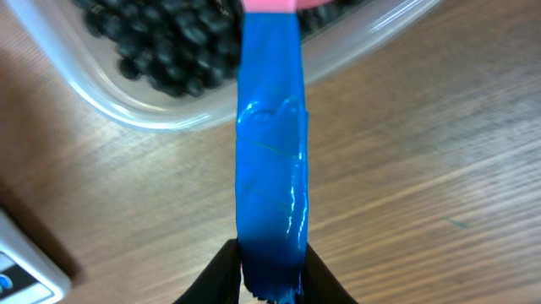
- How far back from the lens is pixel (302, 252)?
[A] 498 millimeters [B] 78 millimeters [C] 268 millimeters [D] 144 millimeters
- [B]
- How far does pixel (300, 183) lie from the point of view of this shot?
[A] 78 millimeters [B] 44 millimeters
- [A]
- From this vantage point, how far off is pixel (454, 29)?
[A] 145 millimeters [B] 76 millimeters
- [A]
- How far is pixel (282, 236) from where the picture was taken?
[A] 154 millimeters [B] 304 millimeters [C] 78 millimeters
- [C]
